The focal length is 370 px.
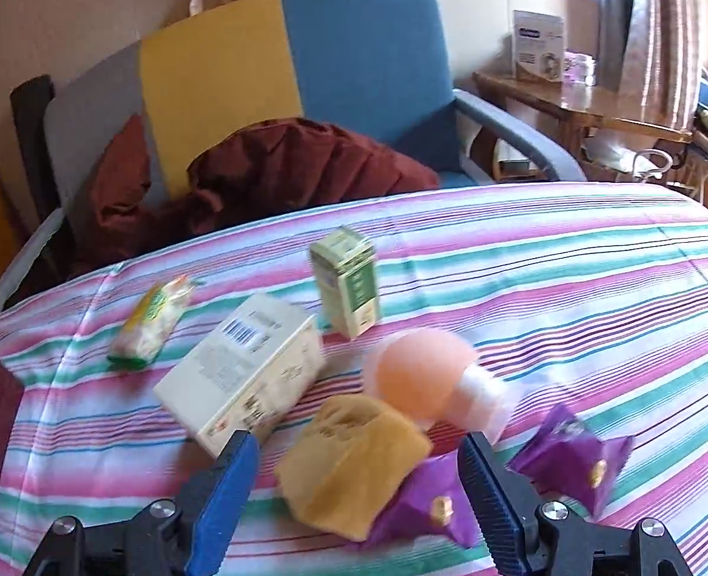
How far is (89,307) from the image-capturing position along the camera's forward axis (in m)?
0.34

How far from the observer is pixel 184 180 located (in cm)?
84.1

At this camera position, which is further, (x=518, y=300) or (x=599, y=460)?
(x=518, y=300)

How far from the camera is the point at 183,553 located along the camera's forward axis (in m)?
0.06

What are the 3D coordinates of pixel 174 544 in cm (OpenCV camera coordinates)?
(-4.0, 5.5, 5.8)

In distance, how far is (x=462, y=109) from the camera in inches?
31.51

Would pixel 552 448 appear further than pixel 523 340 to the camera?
No

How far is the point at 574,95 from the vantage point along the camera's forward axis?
779mm

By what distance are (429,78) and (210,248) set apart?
712 mm

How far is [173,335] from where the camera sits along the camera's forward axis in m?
0.28

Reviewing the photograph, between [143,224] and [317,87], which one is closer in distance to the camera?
[143,224]

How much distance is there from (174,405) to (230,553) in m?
0.09

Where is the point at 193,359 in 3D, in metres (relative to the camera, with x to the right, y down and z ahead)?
(-0.094, 0.039, 0.195)

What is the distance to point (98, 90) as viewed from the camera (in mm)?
691

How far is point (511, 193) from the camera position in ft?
1.29

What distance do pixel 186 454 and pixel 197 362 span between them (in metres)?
0.07

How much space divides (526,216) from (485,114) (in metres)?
0.46

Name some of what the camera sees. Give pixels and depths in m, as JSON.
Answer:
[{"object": "yellow sponge", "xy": [351, 474], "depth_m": 0.133}, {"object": "green box", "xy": [348, 279], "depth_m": 0.224}, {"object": "white box", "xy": [242, 367], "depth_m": 0.187}, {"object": "dark red blanket", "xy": [295, 163], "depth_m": 0.515}, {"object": "pink ball", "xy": [422, 373], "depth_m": 0.192}]
